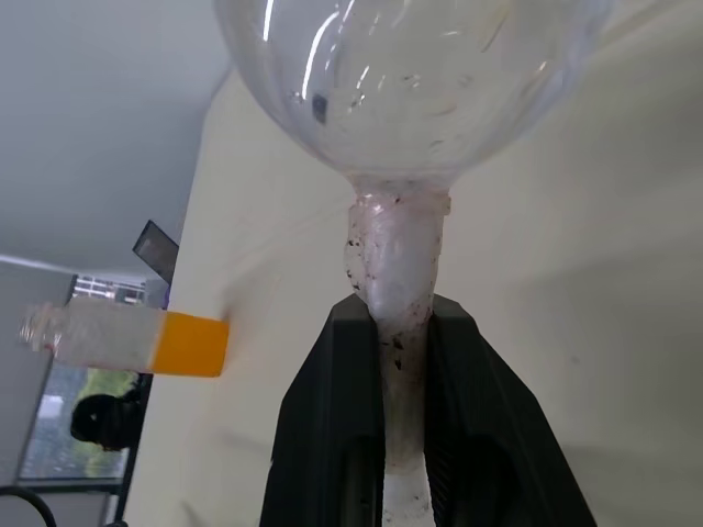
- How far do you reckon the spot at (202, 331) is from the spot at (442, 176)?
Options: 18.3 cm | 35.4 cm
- 35.4 cm
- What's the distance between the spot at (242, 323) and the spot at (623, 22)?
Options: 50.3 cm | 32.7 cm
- 32.7 cm
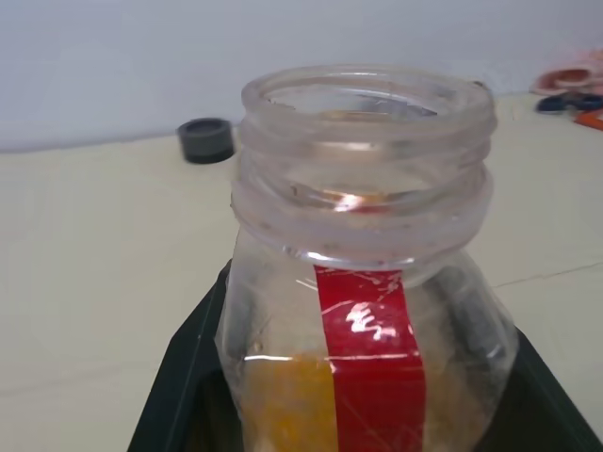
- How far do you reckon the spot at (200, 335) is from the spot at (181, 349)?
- 0.4 cm
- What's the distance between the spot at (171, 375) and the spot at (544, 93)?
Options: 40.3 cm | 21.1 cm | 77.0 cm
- 77.0 cm
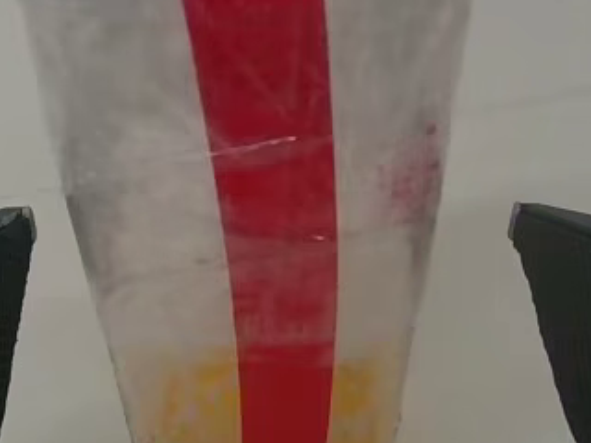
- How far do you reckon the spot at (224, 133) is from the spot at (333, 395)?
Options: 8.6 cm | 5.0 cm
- 5.0 cm
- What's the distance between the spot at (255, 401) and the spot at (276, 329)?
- 1.3 cm
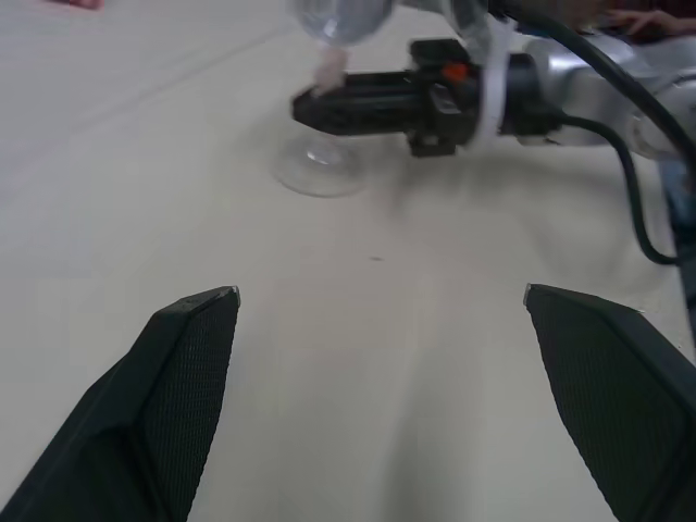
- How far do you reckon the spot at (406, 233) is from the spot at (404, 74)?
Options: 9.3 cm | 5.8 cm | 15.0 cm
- 9.3 cm
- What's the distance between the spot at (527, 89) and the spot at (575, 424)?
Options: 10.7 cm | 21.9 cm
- 21.9 cm
